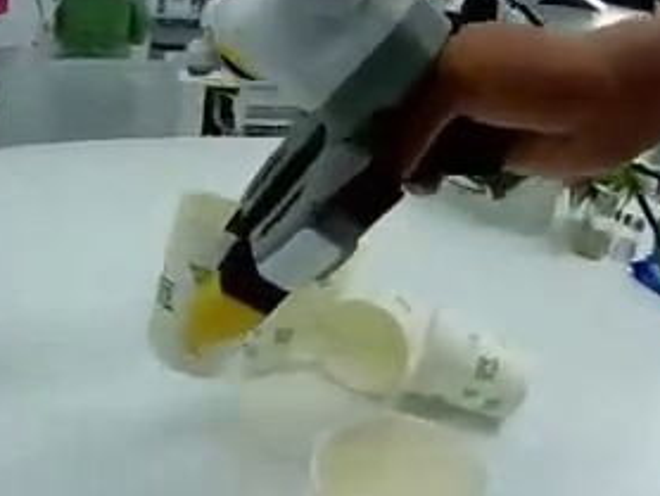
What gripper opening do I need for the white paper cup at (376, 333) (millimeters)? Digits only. 74
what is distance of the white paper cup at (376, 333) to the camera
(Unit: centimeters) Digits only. 36.9
